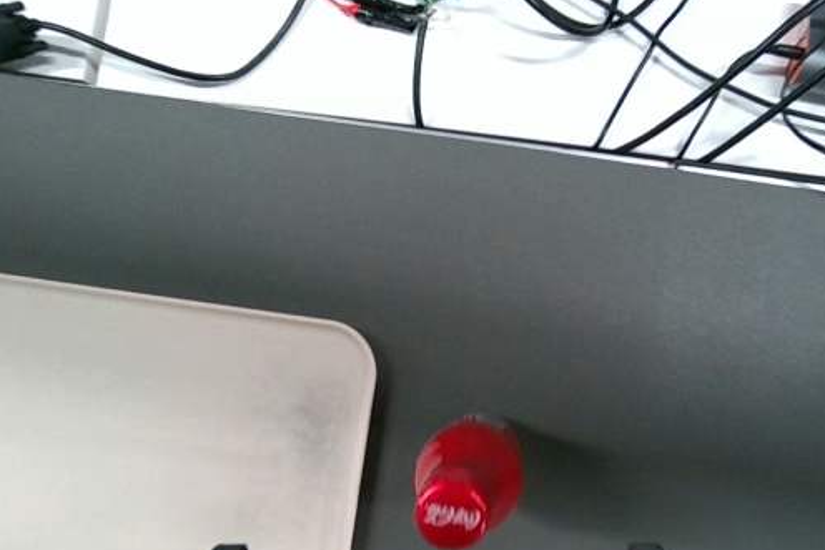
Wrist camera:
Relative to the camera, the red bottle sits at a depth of 9.3 inches.
